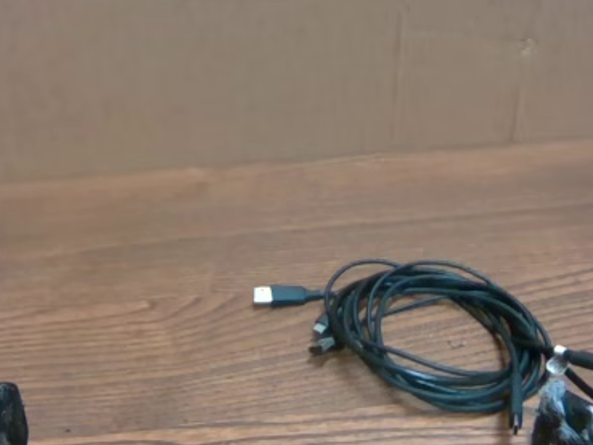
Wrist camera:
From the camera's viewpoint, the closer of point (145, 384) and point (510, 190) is point (145, 384).
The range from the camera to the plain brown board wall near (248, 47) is 55.3 cm.
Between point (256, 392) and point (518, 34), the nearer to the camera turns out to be point (256, 392).
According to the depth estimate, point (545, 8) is 56.6 cm from the camera.
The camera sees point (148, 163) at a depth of 59.9 cm.
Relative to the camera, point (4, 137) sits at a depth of 56.8 cm.
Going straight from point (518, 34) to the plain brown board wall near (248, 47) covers 29.5 cm.
